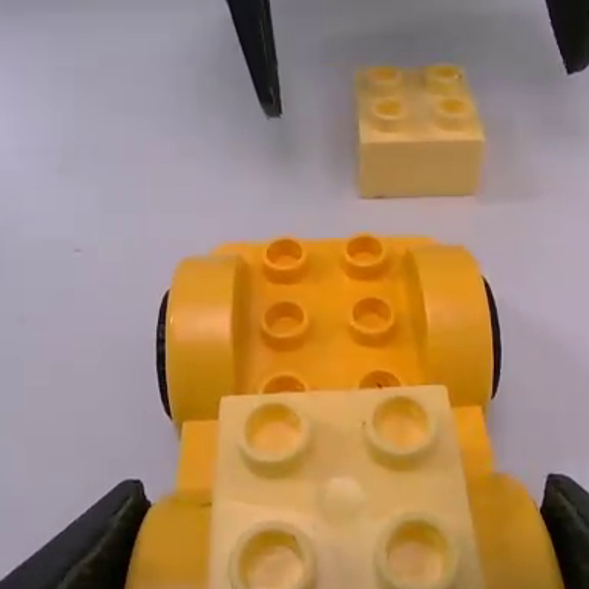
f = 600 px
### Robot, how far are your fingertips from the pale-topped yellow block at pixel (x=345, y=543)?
24 millimetres from the fingertips.

